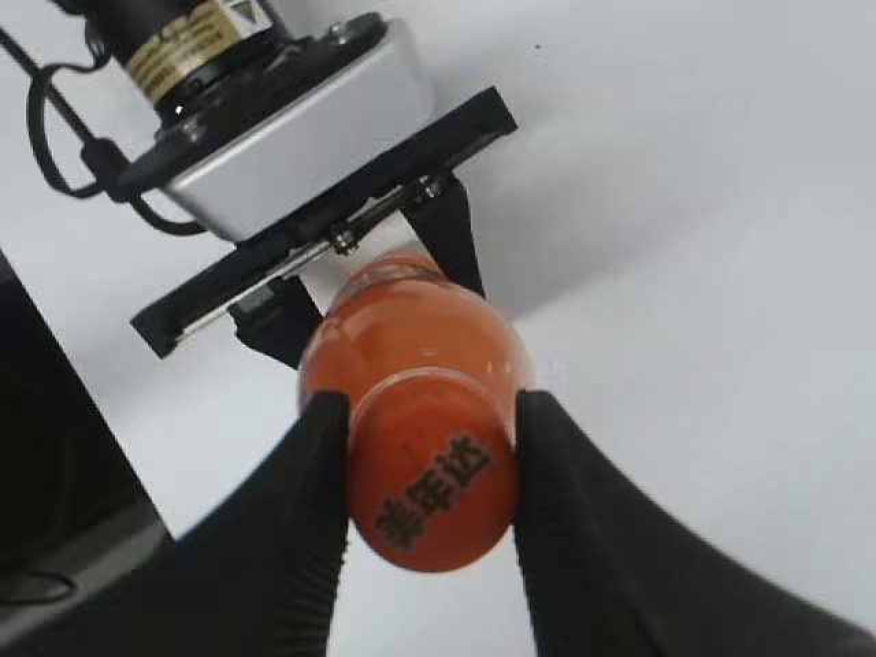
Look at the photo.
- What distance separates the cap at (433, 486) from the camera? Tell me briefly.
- Around 107 millimeters.
